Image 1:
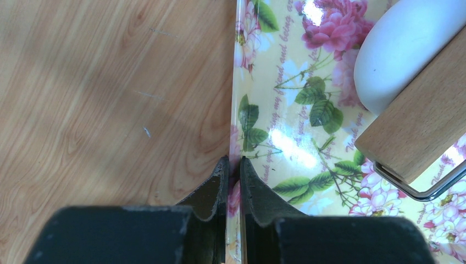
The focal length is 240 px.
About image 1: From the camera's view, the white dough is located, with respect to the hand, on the right.
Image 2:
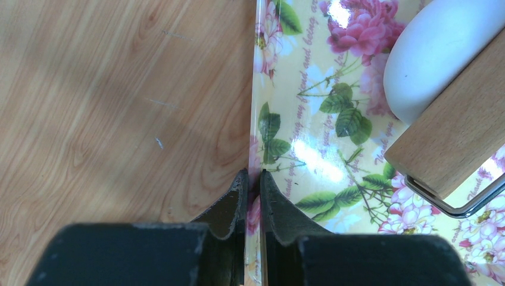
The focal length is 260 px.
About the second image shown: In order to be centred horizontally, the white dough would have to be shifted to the left.
